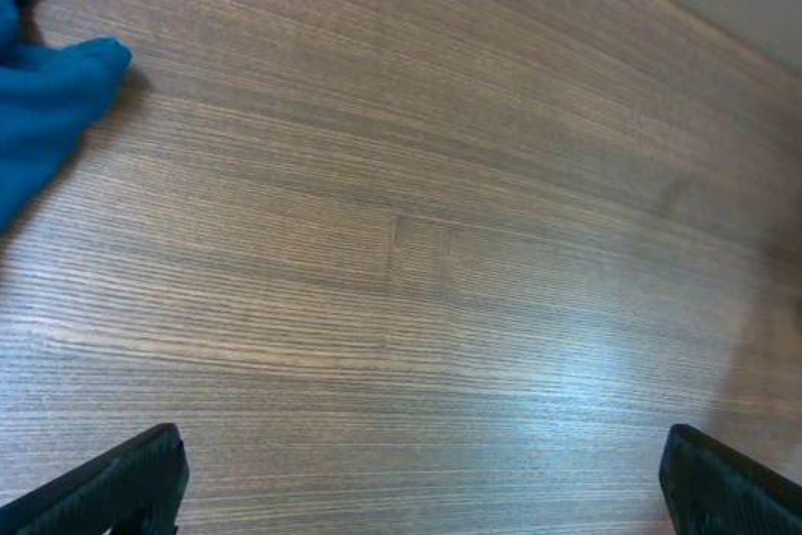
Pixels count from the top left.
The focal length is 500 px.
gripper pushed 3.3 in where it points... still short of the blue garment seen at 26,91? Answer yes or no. Yes
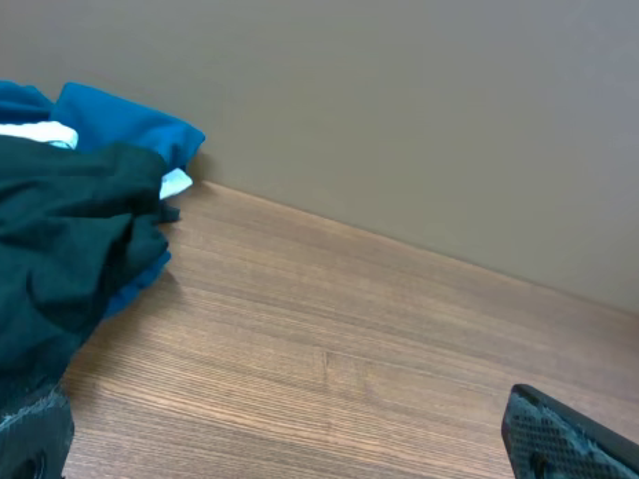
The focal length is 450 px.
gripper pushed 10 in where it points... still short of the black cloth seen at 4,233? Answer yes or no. No
